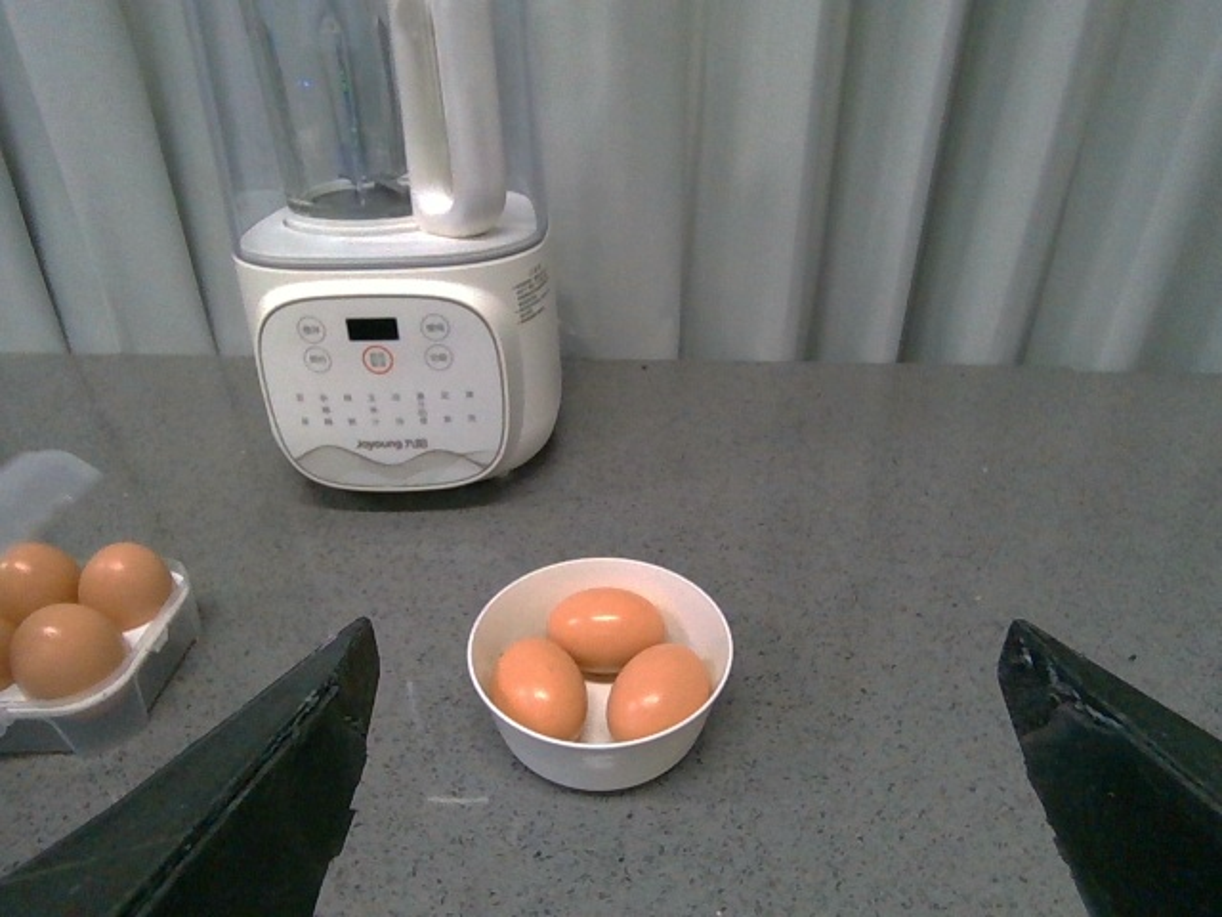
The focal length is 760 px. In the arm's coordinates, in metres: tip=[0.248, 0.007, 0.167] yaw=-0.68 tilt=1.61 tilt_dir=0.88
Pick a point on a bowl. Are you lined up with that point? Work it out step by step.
Bowl: at (596, 763)
Going straight down, the gripper lands: below the picture
Offset right in the picture ≈ -0.017 m
Offset up in the picture ≈ 0.137 m
Picture right, in the arm's axes = (cos(yaw), sin(yaw)) = (cos(-0.68), sin(-0.68)) = (0.778, -0.629)
Picture up, in the arm's axes = (-sin(yaw), cos(yaw)) = (0.629, 0.778)
Move = offset right · picture right + offset up · picture up = -0.017 · (0.778, -0.629) + 0.137 · (0.629, 0.778) = (0.073, 0.117) m
New position = tip + move = (0.248, 0.007) + (0.073, 0.117) = (0.321, 0.124) m
Distance to move = √(0.073² + 0.117²) = 0.138 m
Lined up (within 0.02 m)? 0.138 ≥ 0.02, so no
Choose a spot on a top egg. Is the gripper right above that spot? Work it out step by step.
Top egg: at (604, 625)
Going straight down, the gripper lands: below the picture
Offset right in the picture ≈ -0.014 m
Offset up in the picture ≈ 0.210 m
Picture right, in the arm's axes = (cos(yaw), sin(yaw)) = (cos(-0.68), sin(-0.68)) = (0.778, -0.629)
Picture up, in the arm's axes = (-sin(yaw), cos(yaw)) = (0.629, 0.778)
Move = offset right · picture right + offset up · picture up = -0.014 · (0.778, -0.629) + 0.210 · (0.629, 0.778) = (0.121, 0.172) m
New position = tip + move = (0.248, 0.007) + (0.121, 0.172) = (0.369, 0.179) m
Distance to move = √(0.121² + 0.172²) = 0.210 m
Lined up (within 0.02 m)? 0.210 ≥ 0.02, so no
